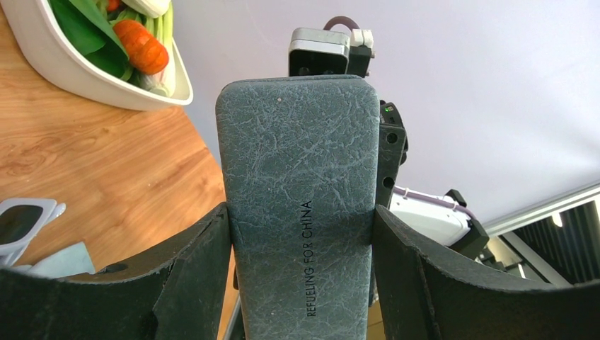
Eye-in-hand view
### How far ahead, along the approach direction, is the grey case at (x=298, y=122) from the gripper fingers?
6 mm

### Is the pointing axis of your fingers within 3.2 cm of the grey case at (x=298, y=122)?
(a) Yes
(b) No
b

